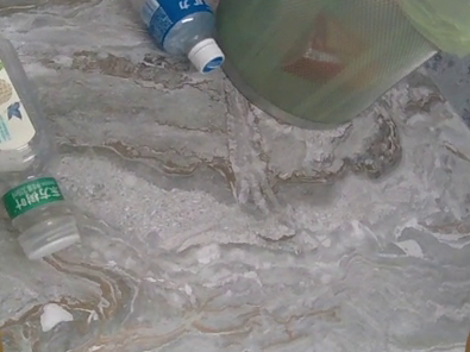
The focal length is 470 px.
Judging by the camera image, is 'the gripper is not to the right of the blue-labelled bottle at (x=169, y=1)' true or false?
false
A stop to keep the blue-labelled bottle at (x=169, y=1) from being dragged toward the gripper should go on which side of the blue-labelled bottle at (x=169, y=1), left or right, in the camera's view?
right
